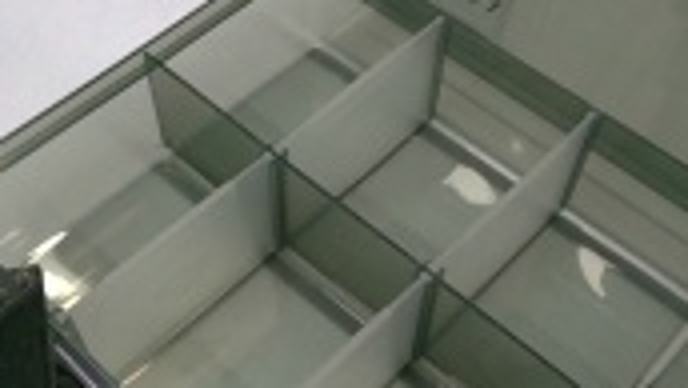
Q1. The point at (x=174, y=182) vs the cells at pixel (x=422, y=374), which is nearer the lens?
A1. the cells at pixel (x=422, y=374)

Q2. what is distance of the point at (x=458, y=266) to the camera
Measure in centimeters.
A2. approximately 19.7 centimeters

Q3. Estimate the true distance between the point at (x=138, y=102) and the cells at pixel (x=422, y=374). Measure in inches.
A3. approximately 4.0 inches

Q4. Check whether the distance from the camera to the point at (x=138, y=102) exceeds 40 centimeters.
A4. no

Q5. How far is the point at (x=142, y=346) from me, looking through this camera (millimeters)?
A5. approximately 207 millimeters

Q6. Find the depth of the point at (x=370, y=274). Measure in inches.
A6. approximately 8.1 inches

